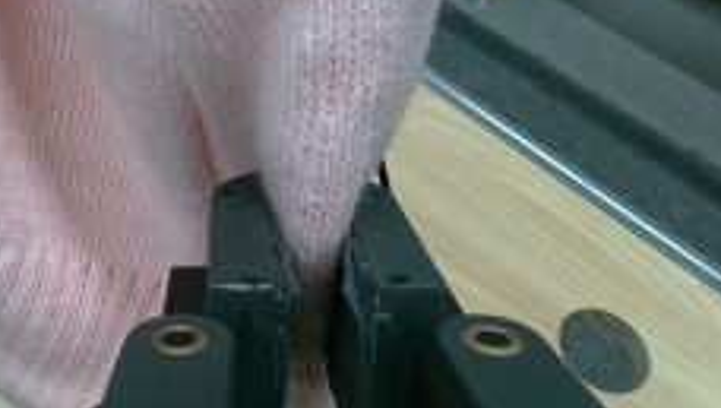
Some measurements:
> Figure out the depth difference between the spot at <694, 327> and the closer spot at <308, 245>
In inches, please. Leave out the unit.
13.2
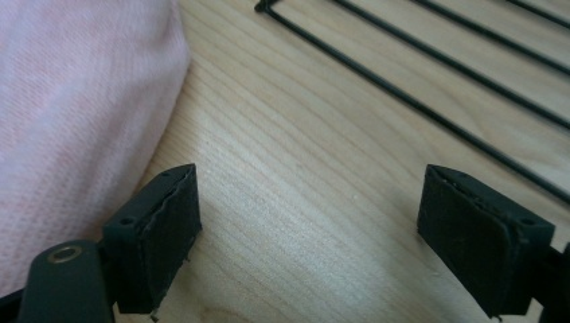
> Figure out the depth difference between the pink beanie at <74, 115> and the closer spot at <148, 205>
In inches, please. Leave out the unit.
1.0
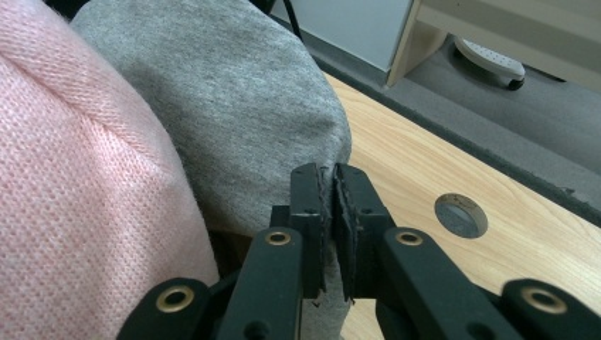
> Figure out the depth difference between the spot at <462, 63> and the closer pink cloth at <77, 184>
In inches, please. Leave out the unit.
61.5
